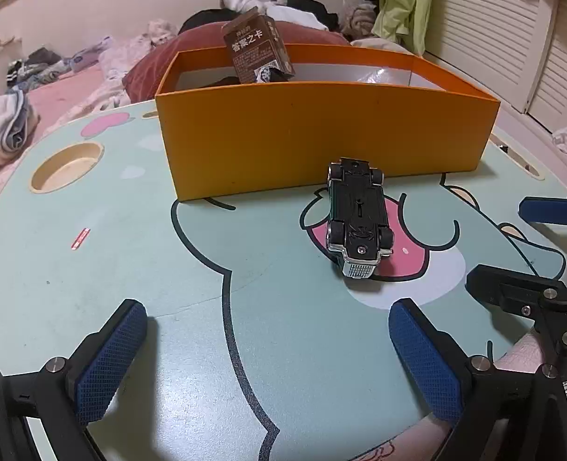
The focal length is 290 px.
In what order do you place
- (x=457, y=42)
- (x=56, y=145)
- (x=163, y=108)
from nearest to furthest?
1. (x=163, y=108)
2. (x=56, y=145)
3. (x=457, y=42)

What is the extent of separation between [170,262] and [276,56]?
0.157 meters

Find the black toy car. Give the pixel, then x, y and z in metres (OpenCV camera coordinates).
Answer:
(355, 217), at (0.032, -0.006, 0.126)

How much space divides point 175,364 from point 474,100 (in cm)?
22.7

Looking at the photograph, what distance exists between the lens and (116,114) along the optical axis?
26.5cm

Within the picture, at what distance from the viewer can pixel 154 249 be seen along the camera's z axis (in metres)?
0.138

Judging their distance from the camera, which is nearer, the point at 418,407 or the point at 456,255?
the point at 418,407

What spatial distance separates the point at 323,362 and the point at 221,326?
4.4cm

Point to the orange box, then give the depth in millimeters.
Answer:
[315, 135], 149 millimeters

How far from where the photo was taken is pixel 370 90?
5.24 inches

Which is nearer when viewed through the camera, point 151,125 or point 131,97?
point 151,125

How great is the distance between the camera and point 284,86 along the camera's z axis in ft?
0.410

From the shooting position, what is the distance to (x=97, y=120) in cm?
25.8

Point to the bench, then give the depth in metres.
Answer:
[138, 238], 0.142 metres

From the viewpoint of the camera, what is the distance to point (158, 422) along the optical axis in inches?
3.21

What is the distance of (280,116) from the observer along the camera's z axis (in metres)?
0.136

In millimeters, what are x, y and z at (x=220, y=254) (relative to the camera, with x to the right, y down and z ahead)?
(-31, 12, 138)

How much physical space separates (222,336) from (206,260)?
0.040 metres

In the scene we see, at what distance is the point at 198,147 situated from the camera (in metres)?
0.139

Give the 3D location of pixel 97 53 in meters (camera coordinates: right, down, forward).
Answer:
(-0.837, -0.801, 0.914)
